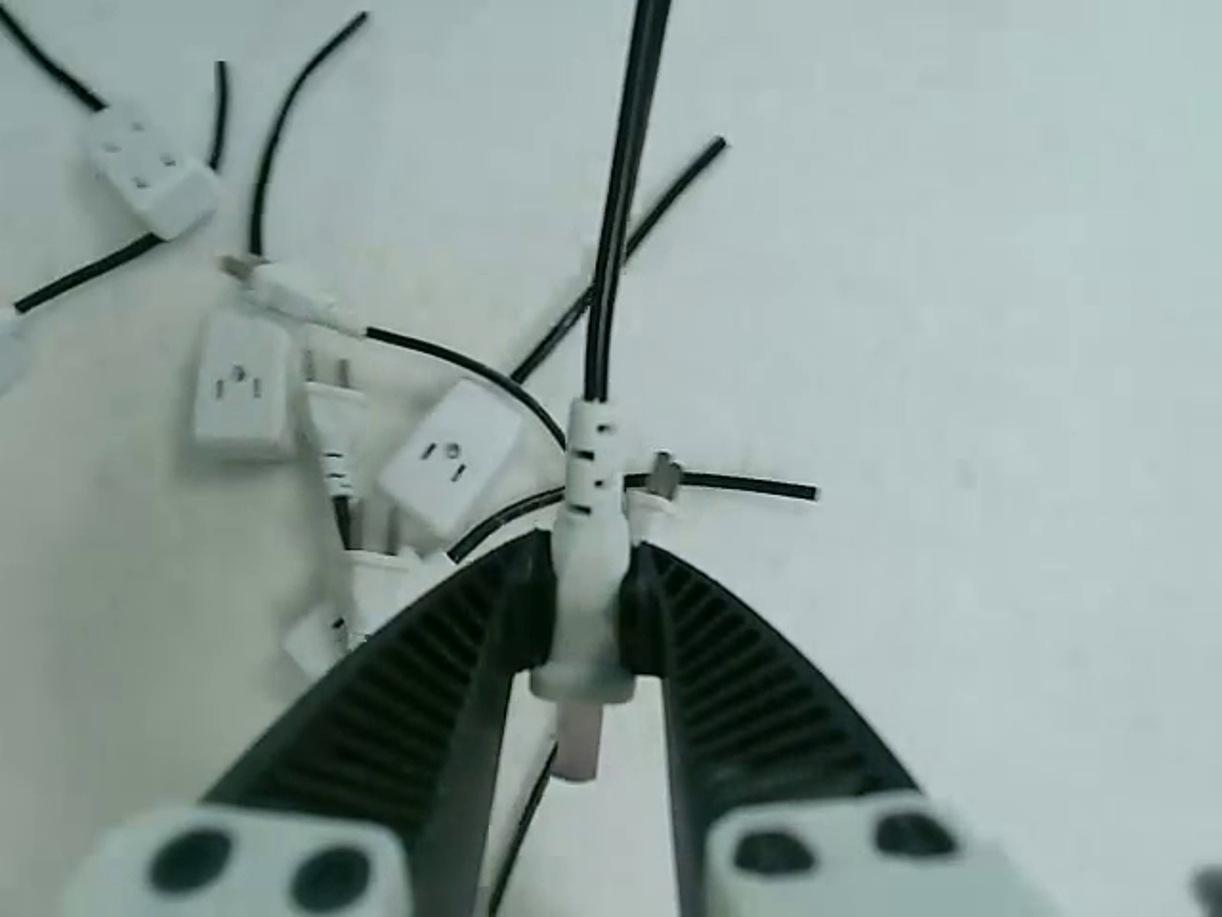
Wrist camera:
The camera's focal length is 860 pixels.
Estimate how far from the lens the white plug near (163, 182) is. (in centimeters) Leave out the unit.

29.2

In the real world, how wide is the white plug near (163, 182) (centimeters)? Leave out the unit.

2.5

